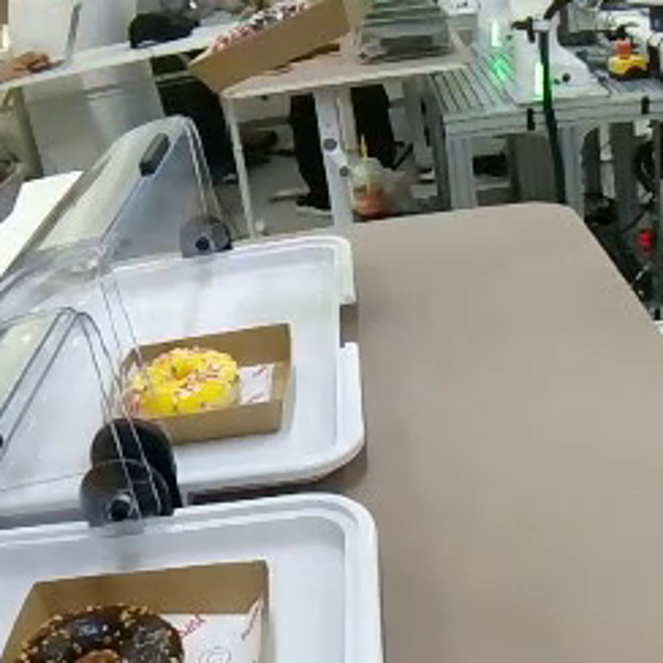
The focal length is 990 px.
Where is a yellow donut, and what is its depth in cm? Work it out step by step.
Pixel: (191, 379)
Endpoints: (129, 381), (237, 381)
Span in the image = 237 - 129 = 108 px
Actual span ≈ 8.5 cm
Depth = focal length × actual span / span in the image = 990 × 8.5 / 108 = 77.9 cm
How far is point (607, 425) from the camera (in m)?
0.67
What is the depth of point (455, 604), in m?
0.55
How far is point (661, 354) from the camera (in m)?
0.75
